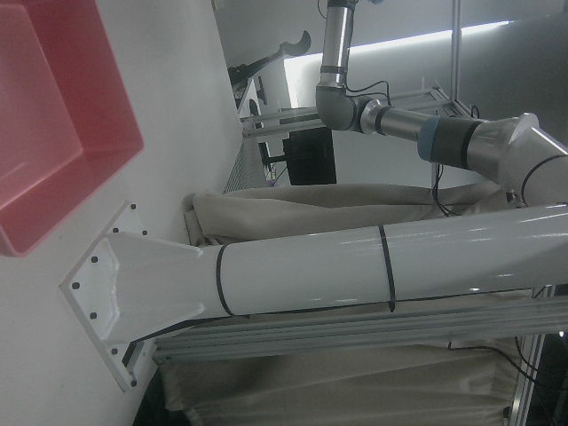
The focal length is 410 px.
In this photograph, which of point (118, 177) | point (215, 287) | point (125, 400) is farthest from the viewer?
point (118, 177)

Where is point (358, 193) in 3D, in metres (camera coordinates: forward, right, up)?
(1.086, 0.191, 0.048)

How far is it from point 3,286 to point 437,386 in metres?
1.24

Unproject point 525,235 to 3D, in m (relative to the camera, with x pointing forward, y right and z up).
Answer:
(0.582, 0.340, -0.035)

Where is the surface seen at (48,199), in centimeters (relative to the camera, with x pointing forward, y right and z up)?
(50.0, -29.0, 1.5)

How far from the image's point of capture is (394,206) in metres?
1.06

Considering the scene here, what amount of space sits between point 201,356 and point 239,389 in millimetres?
582

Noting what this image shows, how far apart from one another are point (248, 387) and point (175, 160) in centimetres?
75.9

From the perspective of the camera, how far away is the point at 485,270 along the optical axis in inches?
23.20

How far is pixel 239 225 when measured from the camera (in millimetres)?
1007

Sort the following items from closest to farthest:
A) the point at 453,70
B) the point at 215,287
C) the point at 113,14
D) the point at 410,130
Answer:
the point at 215,287 < the point at 113,14 < the point at 410,130 < the point at 453,70

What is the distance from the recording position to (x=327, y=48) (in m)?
1.24

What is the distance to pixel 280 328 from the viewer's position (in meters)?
0.79

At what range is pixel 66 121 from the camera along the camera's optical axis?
625 mm

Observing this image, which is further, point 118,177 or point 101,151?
point 118,177

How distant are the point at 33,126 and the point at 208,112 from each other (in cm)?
83.9

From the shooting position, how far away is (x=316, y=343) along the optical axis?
2.521ft

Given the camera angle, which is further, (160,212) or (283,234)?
(283,234)

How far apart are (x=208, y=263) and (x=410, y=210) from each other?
1.972ft

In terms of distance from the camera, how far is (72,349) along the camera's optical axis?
1.900ft

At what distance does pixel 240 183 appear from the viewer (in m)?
1.67

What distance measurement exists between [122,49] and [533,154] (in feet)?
2.73

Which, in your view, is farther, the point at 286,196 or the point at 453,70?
the point at 453,70
